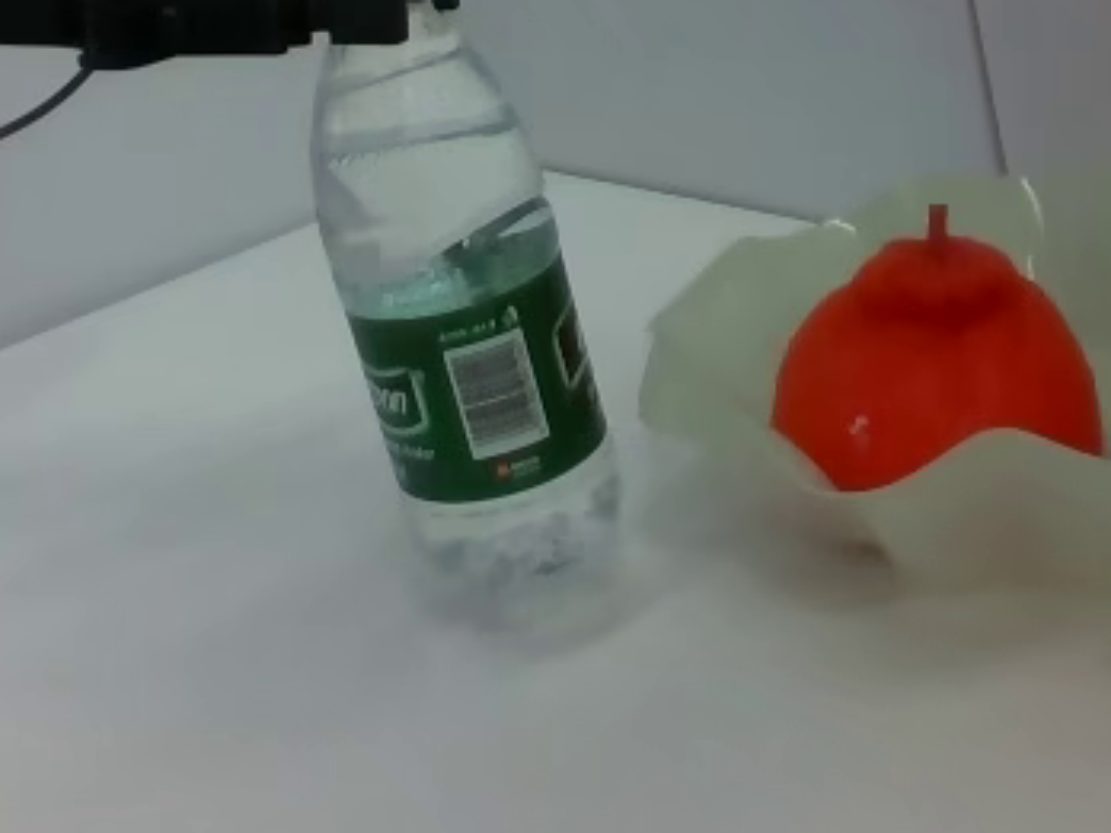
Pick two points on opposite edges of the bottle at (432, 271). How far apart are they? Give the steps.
True size ≈ 6.1 cm
Edge pixels: (342, 296), (557, 237)
Size in pixels = √((557 − 342)² + (296 − 237)²) = 223 px
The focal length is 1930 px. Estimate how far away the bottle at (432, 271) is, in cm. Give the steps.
Distance = focal length × true size / size in pixels = 1930 × 6.1 / 223 = 52.8 cm
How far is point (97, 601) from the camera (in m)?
0.634
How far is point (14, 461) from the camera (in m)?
0.781
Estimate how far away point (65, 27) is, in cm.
49.2
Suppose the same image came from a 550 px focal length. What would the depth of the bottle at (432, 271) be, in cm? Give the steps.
Distance = focal length × true size / size in pixels = 550 × 6.1 / 223 = 15.0 cm
